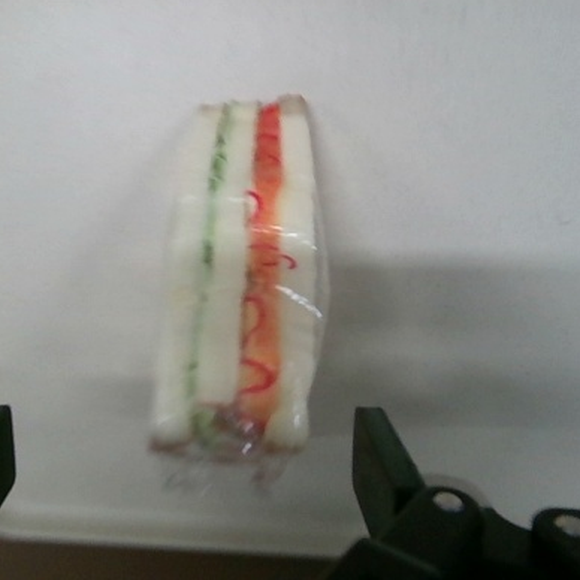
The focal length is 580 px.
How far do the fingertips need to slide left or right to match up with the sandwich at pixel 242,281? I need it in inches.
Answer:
0.6 inches right
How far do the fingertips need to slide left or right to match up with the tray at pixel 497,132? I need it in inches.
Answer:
5.0 inches right
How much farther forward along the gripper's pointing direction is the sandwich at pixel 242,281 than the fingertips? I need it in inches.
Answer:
1.2 inches
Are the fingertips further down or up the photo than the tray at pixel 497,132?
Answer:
down
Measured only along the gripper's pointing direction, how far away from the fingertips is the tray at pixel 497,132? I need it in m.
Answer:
0.100 metres
